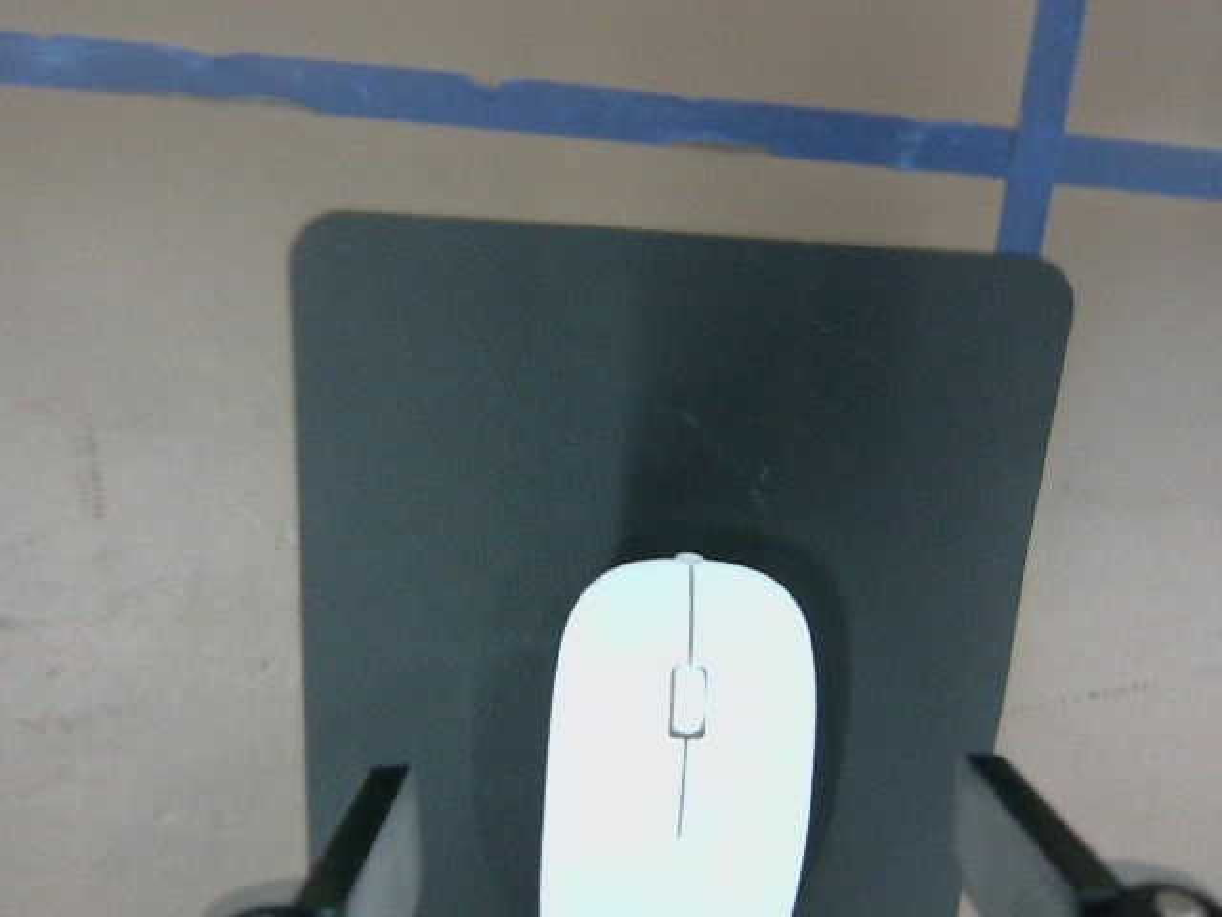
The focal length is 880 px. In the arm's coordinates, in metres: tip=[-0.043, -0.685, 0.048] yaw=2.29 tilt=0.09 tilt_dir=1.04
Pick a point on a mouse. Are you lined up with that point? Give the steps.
Mouse: pixel (682, 736)
Spot straight below the gripper: (670, 718)
Offset right in the image ≈ 0.002 m
Offset up in the image ≈ -0.003 m
Image right, in the arm's axes = (cos(yaw), sin(yaw)) = (cos(2.29), sin(2.29)) = (-0.659, 0.752)
Image up, in the arm's axes = (-sin(yaw), cos(yaw)) = (-0.752, -0.659)
Move = offset right × image right + offset up × image up = 0.002 × (-0.659, 0.752) + (-0.003) × (-0.752, -0.659) = (0.001, 0.003) m
Goal = tip + move = (-0.043, -0.685) + (0.001, 0.003) = (-0.042, -0.682) m
Distance to move = √(0.001² + 0.003²) = 0.003 m
Lined up (within 0.02 m)? 0.003 < 0.02, so yes
